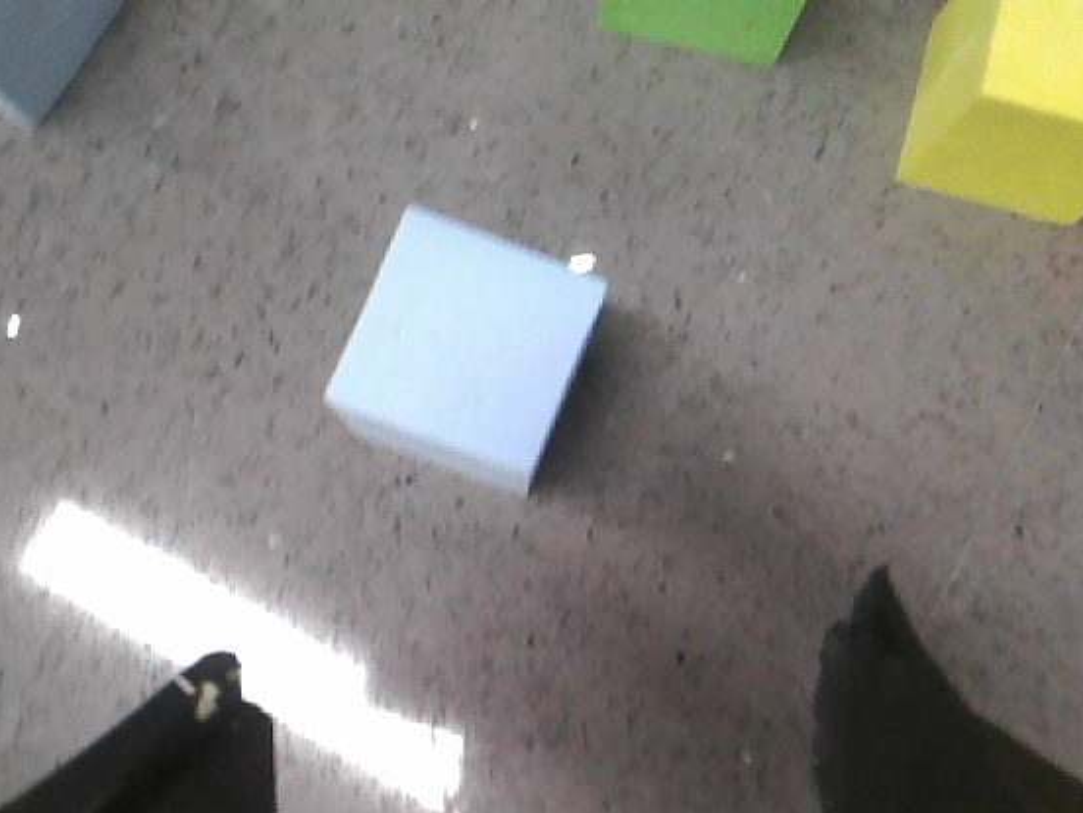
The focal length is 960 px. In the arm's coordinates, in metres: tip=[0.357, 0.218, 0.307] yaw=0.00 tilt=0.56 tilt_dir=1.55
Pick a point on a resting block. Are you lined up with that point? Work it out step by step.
Resting block: at (465, 348)
Where the gripper would land: (532, 673)
Offset right in the image ≈ -0.016 m
Offset up in the image ≈ 0.085 m
Image right, in the arm's axes = (cos(yaw), sin(yaw)) = (cos(0.00), sin(0.00)) = (1.000, 0.000)
Image up, in the arm's axes = (-sin(yaw), cos(yaw)) = (0.000, 1.000)
Move = offset right × image right + offset up × image up = -0.016 × (1.000, 0.000) + 0.085 × (0.000, 1.000) = (-0.016, 0.085) m
Goal = tip + move = (0.357, 0.218) + (-0.016, 0.085) = (0.341, 0.303) m
Distance to move = √((-0.016)² + 0.085²) = 0.086 m
Lined up (within 0.02 m)? 0.086 ≥ 0.02, so no
